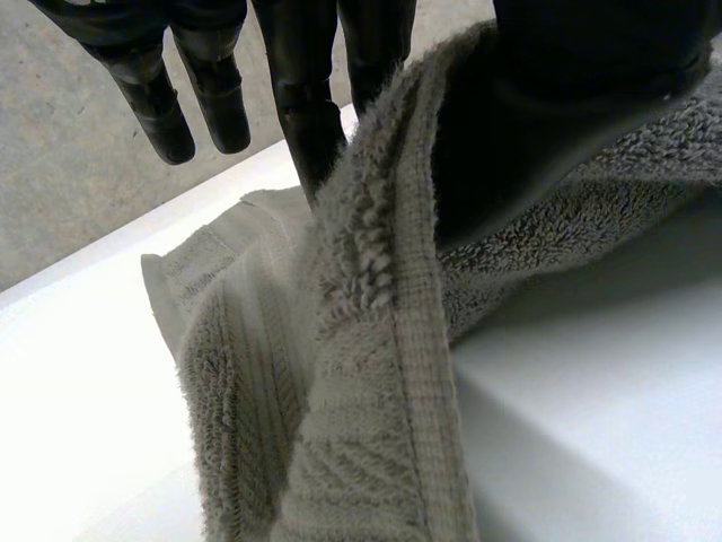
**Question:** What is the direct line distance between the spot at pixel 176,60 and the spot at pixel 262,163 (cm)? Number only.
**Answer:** 17.6

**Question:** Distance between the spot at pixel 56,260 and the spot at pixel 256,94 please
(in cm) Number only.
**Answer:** 36.7

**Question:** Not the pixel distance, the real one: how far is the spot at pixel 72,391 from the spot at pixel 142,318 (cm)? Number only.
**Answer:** 7.2

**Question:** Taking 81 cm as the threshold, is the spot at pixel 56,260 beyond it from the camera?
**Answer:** No.

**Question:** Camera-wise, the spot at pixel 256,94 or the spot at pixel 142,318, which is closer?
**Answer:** spot at pixel 142,318

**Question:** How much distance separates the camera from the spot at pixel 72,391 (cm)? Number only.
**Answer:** 29.6

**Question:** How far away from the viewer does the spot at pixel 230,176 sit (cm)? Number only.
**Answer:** 63.6

